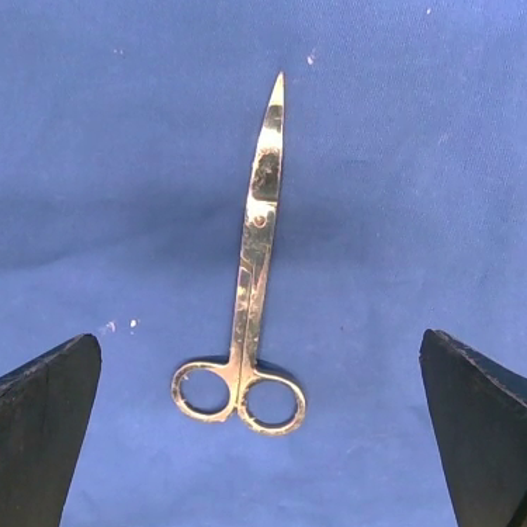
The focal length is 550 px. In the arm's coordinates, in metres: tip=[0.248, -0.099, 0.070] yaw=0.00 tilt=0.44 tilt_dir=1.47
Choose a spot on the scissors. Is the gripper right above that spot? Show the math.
Scissors: at (241, 371)
Going straight down, the gripper lands at: (259, 259)
Gap right in the picture ≈ -0.008 m
Gap up in the picture ≈ -0.047 m
Picture right, in the arm's axes = (cos(yaw), sin(yaw)) = (cos(0.00), sin(0.00)) = (1.000, 0.000)
Picture up, in the arm's axes = (-sin(yaw), cos(yaw)) = (0.000, 1.000)
Move = gap right · picture right + gap up · picture up = -0.008 · (1.000, 0.000) + (-0.047) · (0.000, 1.000) = (-0.008, -0.047) m
Target = tip + move = (0.248, -0.099) + (-0.008, -0.047) = (0.240, -0.146) m
Length of the move = √((-0.008)² + (-0.047)²) = 0.048 m
Lined up (within 0.02 m)? 0.048 ≥ 0.02, so no
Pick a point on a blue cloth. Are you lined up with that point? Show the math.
Blue cloth: at (509, 160)
Going straight down, the gripper lands at: (259, 259)
Gap right in the picture ≈ 0.086 m
Gap up in the picture ≈ 0.036 m
Picture right, in the arm's axes = (cos(yaw), sin(yaw)) = (cos(0.00), sin(0.00)) = (1.000, 0.000)
Picture up, in the arm's axes = (-sin(yaw), cos(yaw)) = (0.000, 1.000)
Move = gap right · picture right + gap up · picture up = 0.086 · (1.000, 0.000) + 0.036 · (0.000, 1.000) = (0.086, 0.036) m
Target = tip + move = (0.248, -0.099) + (0.086, 0.036) = (0.334, -0.063) m
Length of the move = √(0.086² + 0.036²) = 0.093 m
Lined up (within 0.02 m)? 0.093 ≥ 0.02, so no
